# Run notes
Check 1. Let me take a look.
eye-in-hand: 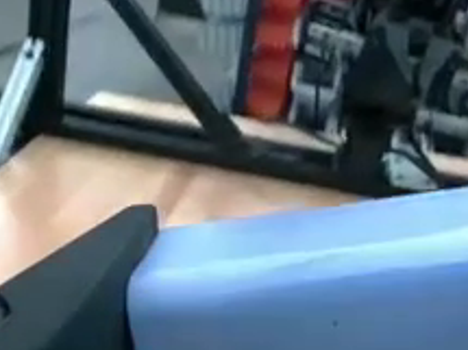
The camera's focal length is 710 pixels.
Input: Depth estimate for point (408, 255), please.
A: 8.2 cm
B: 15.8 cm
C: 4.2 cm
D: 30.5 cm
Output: A
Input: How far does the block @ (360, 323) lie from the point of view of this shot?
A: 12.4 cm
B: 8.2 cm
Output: B
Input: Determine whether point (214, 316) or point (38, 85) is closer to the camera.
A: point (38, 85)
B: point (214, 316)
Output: B
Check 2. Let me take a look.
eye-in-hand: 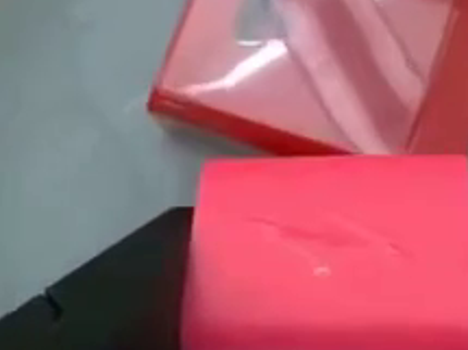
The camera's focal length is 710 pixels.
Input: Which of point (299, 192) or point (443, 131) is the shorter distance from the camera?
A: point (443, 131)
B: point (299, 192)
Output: B
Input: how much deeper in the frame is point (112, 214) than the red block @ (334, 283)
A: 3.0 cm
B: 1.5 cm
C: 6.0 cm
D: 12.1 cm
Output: C
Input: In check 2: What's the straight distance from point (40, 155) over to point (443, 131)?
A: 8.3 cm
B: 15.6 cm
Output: A
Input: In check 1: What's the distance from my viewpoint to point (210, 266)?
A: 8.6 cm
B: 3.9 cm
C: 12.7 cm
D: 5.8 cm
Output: A
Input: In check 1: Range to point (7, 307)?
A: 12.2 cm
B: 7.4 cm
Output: B
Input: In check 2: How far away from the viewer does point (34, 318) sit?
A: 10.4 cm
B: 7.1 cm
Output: B
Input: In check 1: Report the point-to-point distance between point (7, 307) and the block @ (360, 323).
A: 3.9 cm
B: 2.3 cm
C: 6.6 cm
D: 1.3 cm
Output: A
